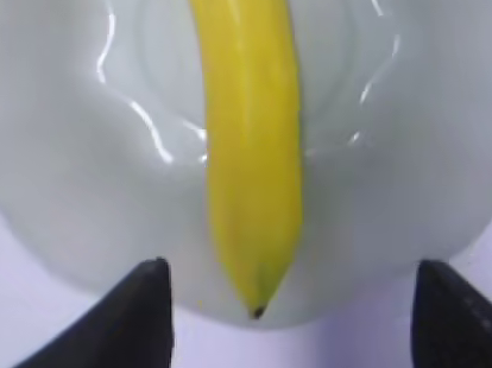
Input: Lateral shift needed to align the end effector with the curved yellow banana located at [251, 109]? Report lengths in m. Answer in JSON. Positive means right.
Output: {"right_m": -0.013}
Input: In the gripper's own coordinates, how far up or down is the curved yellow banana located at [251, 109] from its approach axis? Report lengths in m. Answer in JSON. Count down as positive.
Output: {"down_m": -0.011}
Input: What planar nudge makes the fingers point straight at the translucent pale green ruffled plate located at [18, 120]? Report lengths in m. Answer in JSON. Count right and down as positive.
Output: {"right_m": -0.098, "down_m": -0.004}
